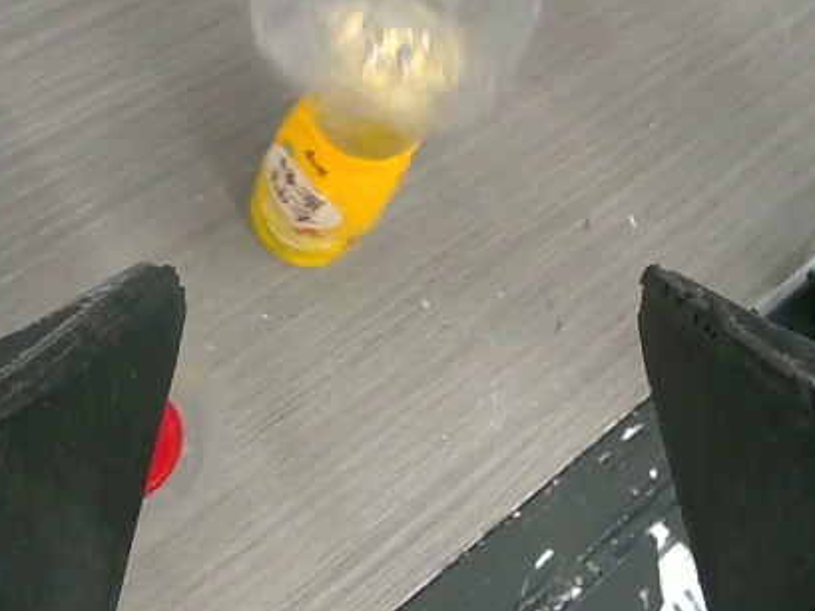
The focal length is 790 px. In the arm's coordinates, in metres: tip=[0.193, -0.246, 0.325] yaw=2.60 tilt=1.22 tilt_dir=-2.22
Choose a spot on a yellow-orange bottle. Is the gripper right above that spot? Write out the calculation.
Yellow-orange bottle: at (335, 166)
Where the gripper would land: (256, 399)
Offset right in the picture ≈ 0.010 m
Offset up in the picture ≈ 0.080 m
Picture right, in the arm's axes = (cos(yaw), sin(yaw)) = (cos(2.60), sin(2.60)) = (-0.857, 0.516)
Picture up, in the arm's axes = (-sin(yaw), cos(yaw)) = (-0.516, -0.857)
Move = offset right × picture right + offset up × picture up = 0.010 × (-0.857, 0.516) + 0.080 × (-0.516, -0.857) = (-0.050, -0.063) m
New position = tip + move = (0.193, -0.246) + (-0.050, -0.063) = (0.143, -0.309) m
Distance to move = √((-0.050)² + (-0.063)²) = 0.080 m
Lined up (within 0.02 m)? 0.080 ≥ 0.02, so no
